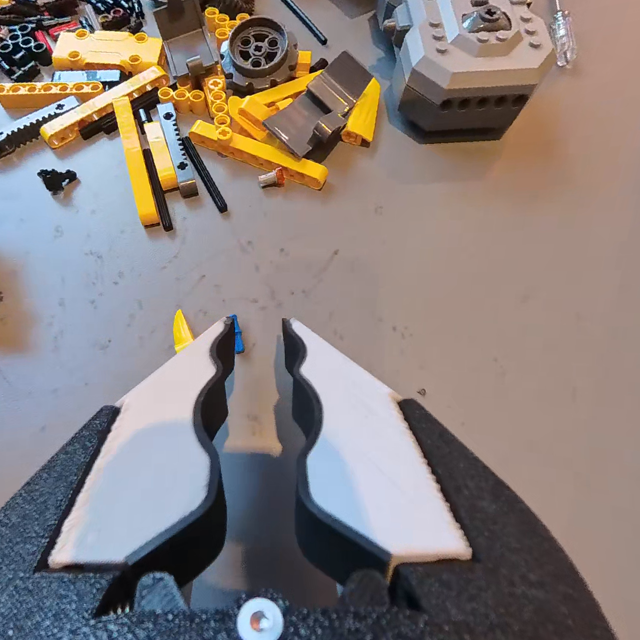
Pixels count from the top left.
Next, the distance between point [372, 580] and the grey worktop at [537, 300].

163 millimeters

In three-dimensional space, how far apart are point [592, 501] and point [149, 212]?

210 millimeters

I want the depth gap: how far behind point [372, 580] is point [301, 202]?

141 millimeters

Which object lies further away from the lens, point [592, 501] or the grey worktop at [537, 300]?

the grey worktop at [537, 300]

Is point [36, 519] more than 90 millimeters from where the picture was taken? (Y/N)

N

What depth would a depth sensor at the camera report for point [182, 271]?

176 millimeters

